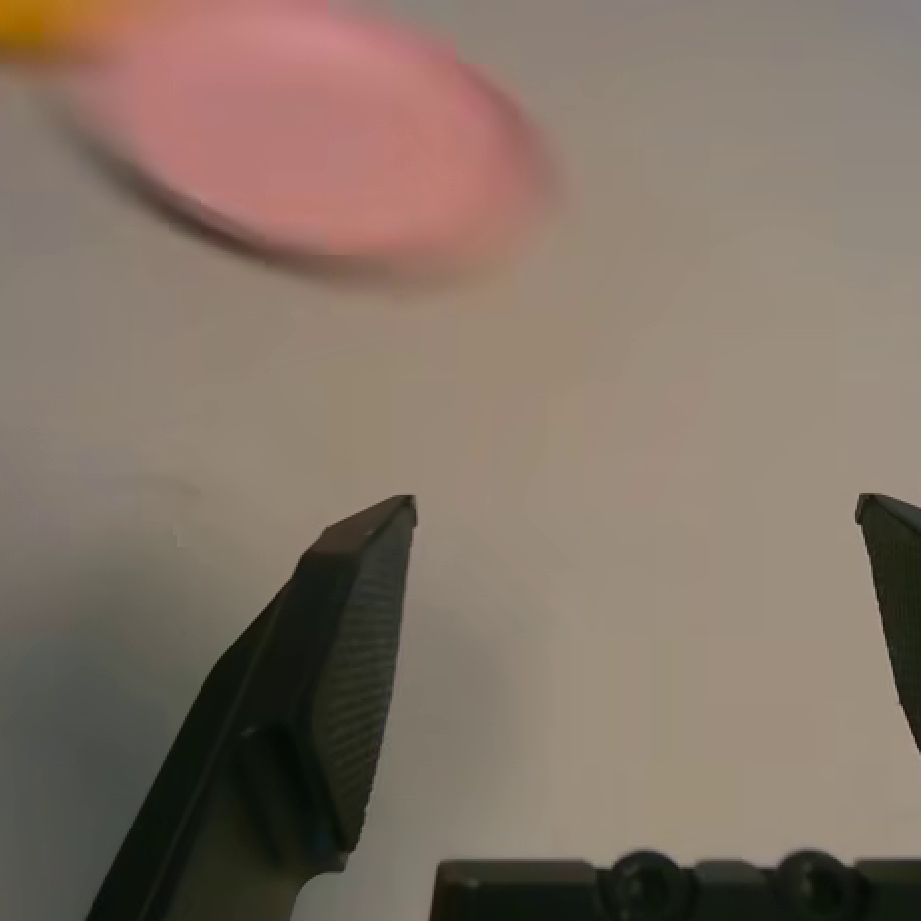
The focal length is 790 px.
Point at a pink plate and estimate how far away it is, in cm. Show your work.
Location: (307, 128)
Endpoints: (80, 108), (537, 149)
Size in the image = sqrt((537 - 80)**2 + (149 - 108)**2) = 459 px
True size ~ 19.3 cm
Depth = focal length * true size / size in the image = 790 * 19.3 / 459 = 33.2 cm
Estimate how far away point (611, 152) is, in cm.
40.4
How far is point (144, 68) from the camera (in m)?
0.32
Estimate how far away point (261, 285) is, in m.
0.29
